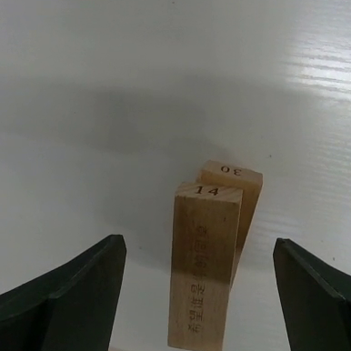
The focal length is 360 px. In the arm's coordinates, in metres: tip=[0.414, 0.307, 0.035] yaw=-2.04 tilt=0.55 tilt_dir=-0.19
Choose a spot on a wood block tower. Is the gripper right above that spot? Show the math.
Wood block tower: at (202, 290)
Spot straight below the gripper: (196, 246)
Gap right in the image ≈ 0.004 m
Gap up in the image ≈ -0.015 m
Image right, in the arm's axes = (cos(yaw), sin(yaw)) = (cos(-2.04), sin(-2.04)) = (-0.452, -0.892)
Image up, in the arm's axes = (-sin(yaw), cos(yaw)) = (0.892, -0.452)
Move = gap right × image right + gap up × image up = 0.004 × (-0.452, -0.892) + (-0.015) × (0.892, -0.452) = (-0.015, 0.003) m
Target = tip + move = (0.414, 0.307) + (-0.015, 0.003) = (0.399, 0.310) m
Distance to move = √((-0.015)² + 0.003²) = 0.015 m
Lined up (within 0.02 m)? 0.015 < 0.02, so yes
